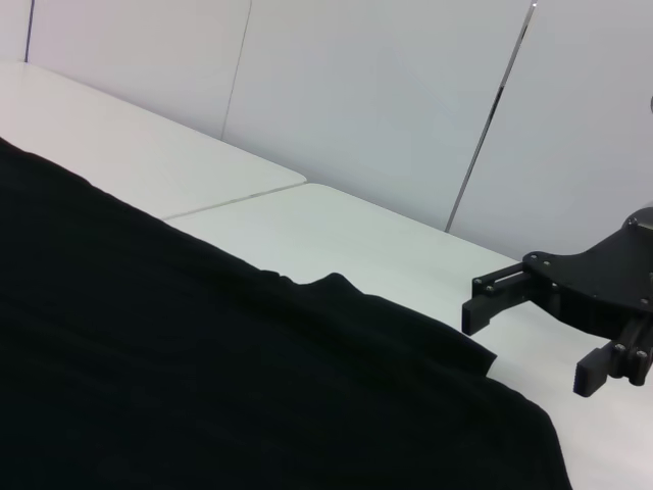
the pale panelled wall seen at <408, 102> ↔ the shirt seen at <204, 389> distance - 554 mm.
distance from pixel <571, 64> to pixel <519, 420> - 480 mm.
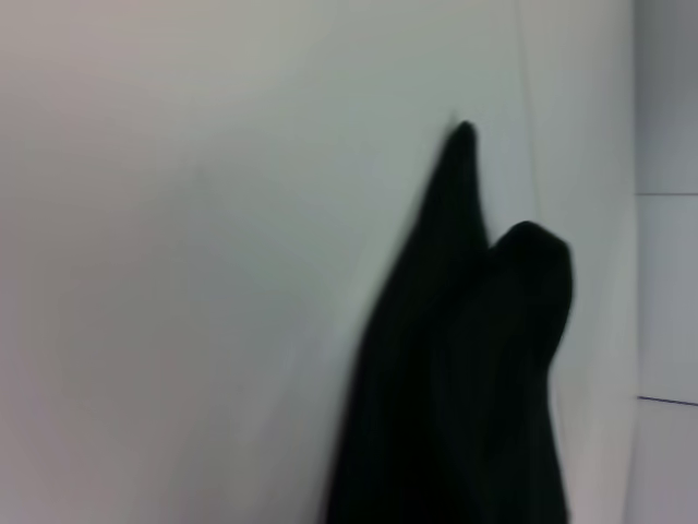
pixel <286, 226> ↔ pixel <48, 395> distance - 69 mm.
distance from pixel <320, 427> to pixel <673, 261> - 991 mm.
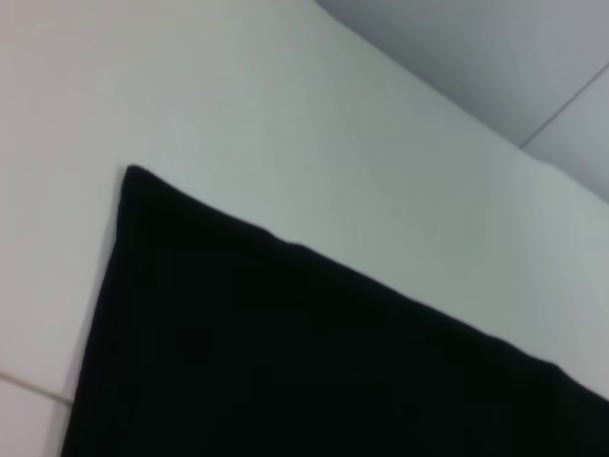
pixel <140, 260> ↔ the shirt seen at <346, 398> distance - 126 mm.
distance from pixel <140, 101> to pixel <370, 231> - 177 mm.
